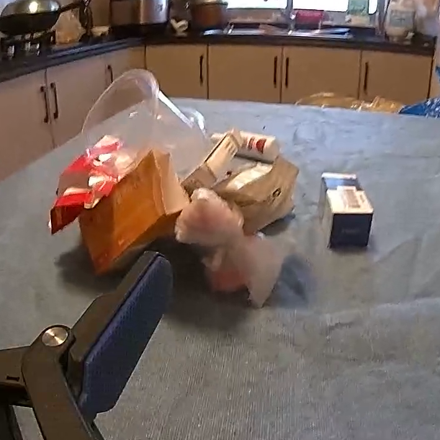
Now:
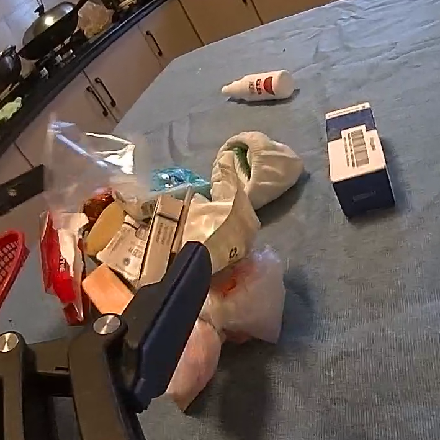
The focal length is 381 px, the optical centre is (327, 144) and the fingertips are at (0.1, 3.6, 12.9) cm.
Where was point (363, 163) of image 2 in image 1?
[357, 207]
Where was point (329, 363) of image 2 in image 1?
[325, 330]
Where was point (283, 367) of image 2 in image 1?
[284, 329]
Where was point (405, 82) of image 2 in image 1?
[370, 177]
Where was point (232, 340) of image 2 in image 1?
[234, 302]
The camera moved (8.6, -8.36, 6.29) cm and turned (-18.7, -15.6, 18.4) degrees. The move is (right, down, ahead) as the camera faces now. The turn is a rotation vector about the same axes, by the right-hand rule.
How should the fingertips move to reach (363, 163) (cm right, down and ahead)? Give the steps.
Same point in image 1: (357, 207)
Lens distortion: small
With the camera's turn undone = (357, 207) rotated by (18.7, 15.6, -18.4) degrees = (465, 52)
Disparity in y = 52 - 163 = -111 px
Pixels from centre = 52 - 144 = -92 px
Depth = (focal length * move down - pixels from centre * move ahead) / disparity = (381 * (-8.36) - (-92) * 6.29) / (-111) = (-3185.16 - (-578.68)) / (-111) = -2606.48 / (-111) = 23.5 cm
Right of the camera = (x - centre x) * depth / focal length = (363 - 327) * 23.5 / 381 = 2.2 cm
Down from the camera = (y - centre y) * depth / focal length = (163 - 144) * 23.5 / 381 = 1.2 cm
From the fingertips = (right, down, depth) - fingertips = (2.2, 1.2, 23.5) - (0.1, 3.6, 12.9) = (2.1, -2.4, 10.6) cm
Is that point where the fingertips would close? no
